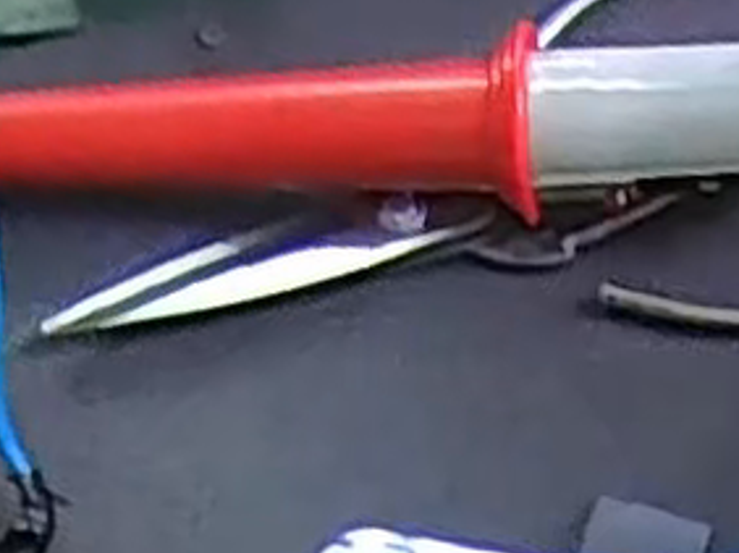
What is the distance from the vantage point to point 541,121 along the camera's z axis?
0.400m

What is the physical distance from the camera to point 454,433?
1.310ft

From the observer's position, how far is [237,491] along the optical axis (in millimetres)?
402

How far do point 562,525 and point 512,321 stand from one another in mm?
54

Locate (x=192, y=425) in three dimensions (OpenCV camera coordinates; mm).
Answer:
(-39, 33, 410)

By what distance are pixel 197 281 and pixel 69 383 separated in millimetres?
37

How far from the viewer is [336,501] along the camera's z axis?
397 millimetres

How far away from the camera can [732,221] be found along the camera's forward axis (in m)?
0.416

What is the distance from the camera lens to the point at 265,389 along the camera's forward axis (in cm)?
41.1

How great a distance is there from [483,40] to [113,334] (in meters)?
0.133

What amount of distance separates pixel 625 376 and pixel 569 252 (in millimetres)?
34

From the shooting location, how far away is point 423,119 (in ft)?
1.343

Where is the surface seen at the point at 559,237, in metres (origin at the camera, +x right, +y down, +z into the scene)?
(0.044, -0.009, 0.418)

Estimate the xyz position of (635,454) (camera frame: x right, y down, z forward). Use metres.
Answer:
(0.057, 0.039, 0.389)

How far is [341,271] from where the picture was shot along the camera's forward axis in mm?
416

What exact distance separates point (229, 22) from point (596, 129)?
0.121m

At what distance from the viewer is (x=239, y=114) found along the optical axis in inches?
16.37

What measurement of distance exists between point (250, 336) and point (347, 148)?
48 mm
